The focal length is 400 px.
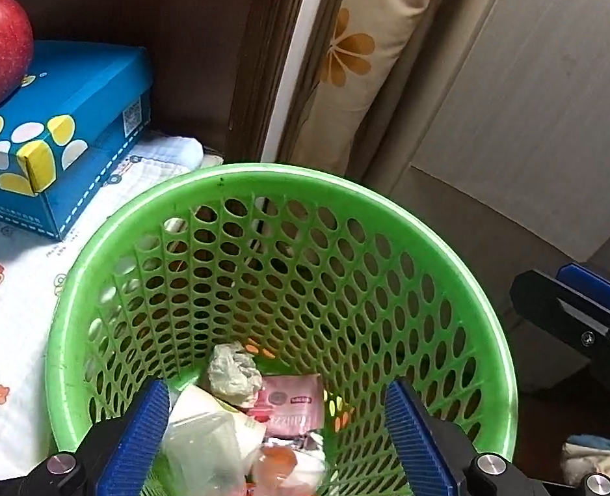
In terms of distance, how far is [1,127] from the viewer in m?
0.196

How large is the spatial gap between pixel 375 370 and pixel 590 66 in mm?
459

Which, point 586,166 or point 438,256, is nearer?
point 438,256

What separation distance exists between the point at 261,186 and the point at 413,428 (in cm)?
21.1

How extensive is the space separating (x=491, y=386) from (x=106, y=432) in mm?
222

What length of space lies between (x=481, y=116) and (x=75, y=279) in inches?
20.02

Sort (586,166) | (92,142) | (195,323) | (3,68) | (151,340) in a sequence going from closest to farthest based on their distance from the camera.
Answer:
(3,68) < (92,142) < (151,340) < (195,323) < (586,166)

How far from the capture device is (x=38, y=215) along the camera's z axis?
0.231m

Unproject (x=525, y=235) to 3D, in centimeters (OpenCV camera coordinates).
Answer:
(36.0, -2.7, 58.7)

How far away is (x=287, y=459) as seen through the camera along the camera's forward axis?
1.103 ft

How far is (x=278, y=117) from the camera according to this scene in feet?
2.149

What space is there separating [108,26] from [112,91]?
8.8cm

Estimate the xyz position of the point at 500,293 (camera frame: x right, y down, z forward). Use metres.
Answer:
(0.372, 0.079, 0.694)

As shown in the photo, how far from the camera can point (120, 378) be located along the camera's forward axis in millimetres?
239

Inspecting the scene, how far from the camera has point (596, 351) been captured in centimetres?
10.2

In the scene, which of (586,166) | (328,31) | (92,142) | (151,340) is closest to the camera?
(92,142)

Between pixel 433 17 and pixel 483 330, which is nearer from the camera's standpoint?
pixel 483 330

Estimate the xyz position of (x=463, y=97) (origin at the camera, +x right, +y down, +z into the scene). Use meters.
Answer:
(0.211, -0.202, 0.478)

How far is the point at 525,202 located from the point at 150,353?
54.7 centimetres

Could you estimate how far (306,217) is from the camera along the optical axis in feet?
0.993

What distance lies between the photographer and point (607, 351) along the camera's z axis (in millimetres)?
97

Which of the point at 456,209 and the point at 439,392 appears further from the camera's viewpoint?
the point at 456,209

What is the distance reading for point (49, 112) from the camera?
21.1cm
